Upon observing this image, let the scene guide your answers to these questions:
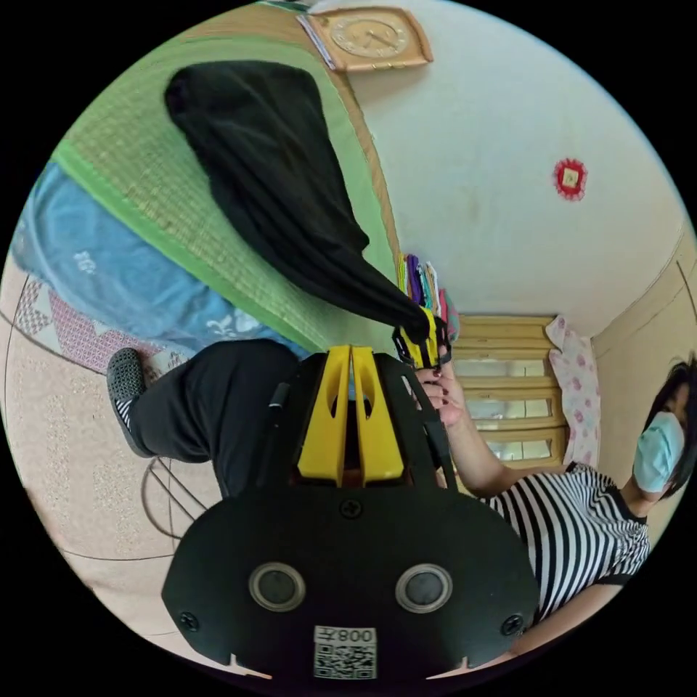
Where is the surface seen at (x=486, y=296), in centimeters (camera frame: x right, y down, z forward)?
(139.8, -61.3, 180.1)

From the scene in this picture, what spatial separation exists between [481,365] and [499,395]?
0.373 meters

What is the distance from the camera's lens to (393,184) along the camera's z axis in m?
0.969

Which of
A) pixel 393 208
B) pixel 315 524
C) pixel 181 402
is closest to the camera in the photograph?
pixel 315 524

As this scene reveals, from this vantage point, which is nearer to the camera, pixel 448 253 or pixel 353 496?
pixel 353 496

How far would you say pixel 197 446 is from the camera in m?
0.268

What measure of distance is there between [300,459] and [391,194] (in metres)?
1.451

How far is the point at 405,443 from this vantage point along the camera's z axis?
0.070m

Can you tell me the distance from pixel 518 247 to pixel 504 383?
1.351 m

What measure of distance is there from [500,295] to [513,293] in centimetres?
14.8

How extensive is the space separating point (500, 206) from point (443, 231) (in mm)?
470

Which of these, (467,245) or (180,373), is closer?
(180,373)

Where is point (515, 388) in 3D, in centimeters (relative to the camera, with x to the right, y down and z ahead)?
(173.1, 34.8, 174.4)

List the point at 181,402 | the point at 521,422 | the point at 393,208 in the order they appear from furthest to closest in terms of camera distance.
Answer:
1. the point at 521,422
2. the point at 393,208
3. the point at 181,402

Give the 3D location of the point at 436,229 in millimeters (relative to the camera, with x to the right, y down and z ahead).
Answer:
(618, -917, 1253)

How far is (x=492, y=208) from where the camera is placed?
985 millimetres

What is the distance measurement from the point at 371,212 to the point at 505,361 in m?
2.062

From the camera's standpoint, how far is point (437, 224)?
120.7cm

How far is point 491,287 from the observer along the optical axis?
167.1 cm

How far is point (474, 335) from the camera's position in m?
2.037

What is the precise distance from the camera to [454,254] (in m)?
1.434

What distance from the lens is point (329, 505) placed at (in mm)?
48
